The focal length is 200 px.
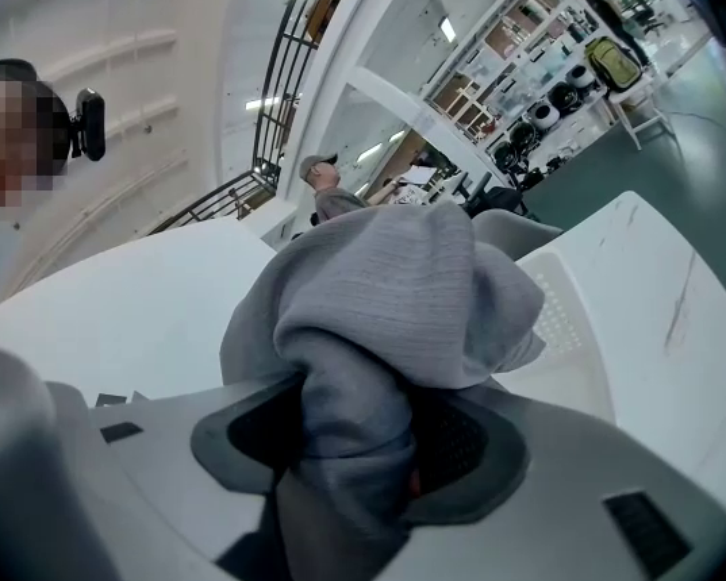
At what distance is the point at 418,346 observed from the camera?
7.0 centimetres

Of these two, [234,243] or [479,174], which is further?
[479,174]

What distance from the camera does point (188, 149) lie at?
3.53 meters

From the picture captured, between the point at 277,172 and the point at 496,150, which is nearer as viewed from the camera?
the point at 496,150

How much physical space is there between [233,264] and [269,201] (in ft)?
8.61

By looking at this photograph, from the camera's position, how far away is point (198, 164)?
3.88 metres

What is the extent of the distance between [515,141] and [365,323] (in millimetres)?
2864

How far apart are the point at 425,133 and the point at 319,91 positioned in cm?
140.9

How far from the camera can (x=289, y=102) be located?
7.673 ft

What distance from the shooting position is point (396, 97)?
1651 millimetres

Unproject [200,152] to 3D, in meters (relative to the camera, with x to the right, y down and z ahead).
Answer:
(-3.985, -3.331, 3.538)

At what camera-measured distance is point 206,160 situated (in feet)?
12.17

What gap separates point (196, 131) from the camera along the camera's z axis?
3.07 meters

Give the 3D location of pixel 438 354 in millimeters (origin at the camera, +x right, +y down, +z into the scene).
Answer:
(27, 23, 69)

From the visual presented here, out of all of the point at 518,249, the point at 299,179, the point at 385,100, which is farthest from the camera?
the point at 299,179

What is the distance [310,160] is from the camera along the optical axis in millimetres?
1135

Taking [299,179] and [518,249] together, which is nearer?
[518,249]

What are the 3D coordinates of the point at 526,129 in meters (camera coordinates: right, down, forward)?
(1.810, -1.720, 1.490)

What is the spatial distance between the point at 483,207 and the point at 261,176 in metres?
4.15

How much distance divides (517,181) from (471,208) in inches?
46.86

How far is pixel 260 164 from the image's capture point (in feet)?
11.29

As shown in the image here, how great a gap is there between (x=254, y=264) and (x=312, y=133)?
2213 millimetres

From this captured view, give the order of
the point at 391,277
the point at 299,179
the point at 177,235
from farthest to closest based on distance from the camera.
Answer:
the point at 299,179, the point at 177,235, the point at 391,277
